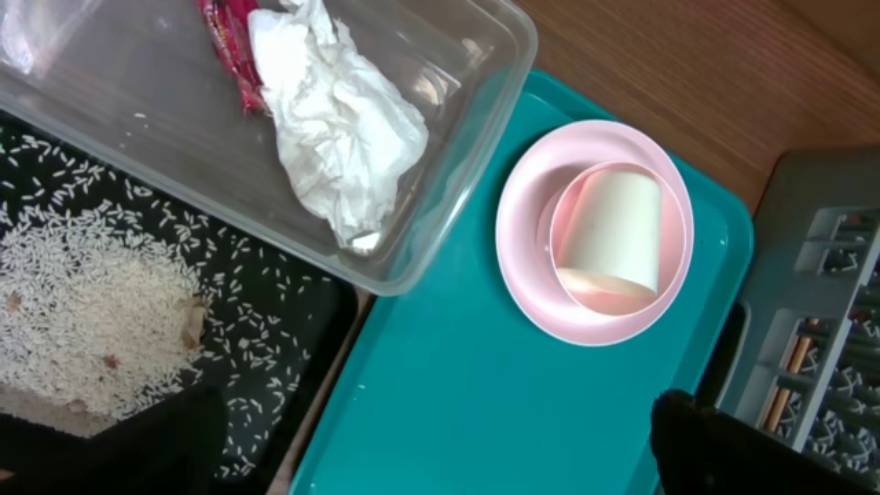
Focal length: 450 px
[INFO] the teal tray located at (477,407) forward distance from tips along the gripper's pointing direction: 20.4 cm
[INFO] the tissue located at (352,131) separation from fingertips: 24.2 cm
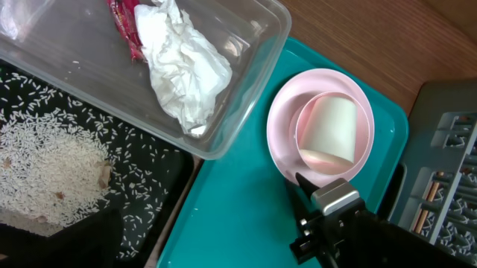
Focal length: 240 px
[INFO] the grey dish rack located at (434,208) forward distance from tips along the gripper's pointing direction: 19.4 cm
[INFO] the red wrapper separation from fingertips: 27.0 cm
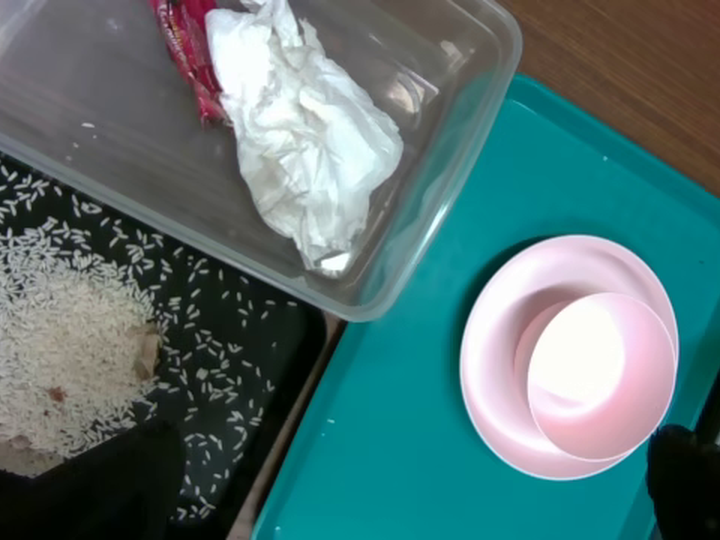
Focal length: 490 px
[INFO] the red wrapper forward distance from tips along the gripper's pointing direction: 23.1 cm
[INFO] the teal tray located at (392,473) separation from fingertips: 28.9 cm
